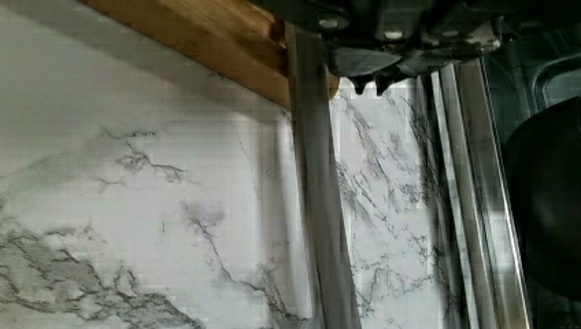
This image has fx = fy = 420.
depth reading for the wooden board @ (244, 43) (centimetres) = 17
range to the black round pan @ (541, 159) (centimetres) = 32
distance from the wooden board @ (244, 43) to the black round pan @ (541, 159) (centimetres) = 26
